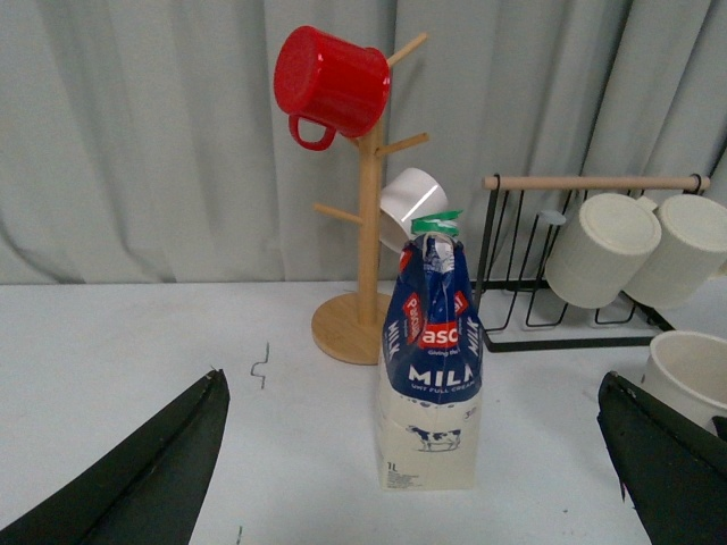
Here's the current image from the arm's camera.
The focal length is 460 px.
Q1. What's the left-right and up-down distance between where the gripper is pointing and the red mug? Reply in plain English.
A1. That's 0.031 m left and 0.029 m up.

Q2. From the wrist camera view, is the cup at (x=604, y=244) on the gripper's left side? (Y/N)
A2. N.

Q3. Tell me the along-axis distance from the gripper's tips to the red mug. Reply in plain English.
A3. 0.282 m forward.

Q4. Can you confirm the wooden mug tree lies to the right of the end effector? (Y/N)
A4. N.

Q5. how far ahead of the gripper tips is the wooden mug tree along its axis
Reply in plain English.
A5. 0.344 m in the pointing direction.

Q6. How much reach is still needed along the approach axis to get level with the cup at (x=604, y=244)? Reply in plain English.
A6. About 0.288 m, forward only.

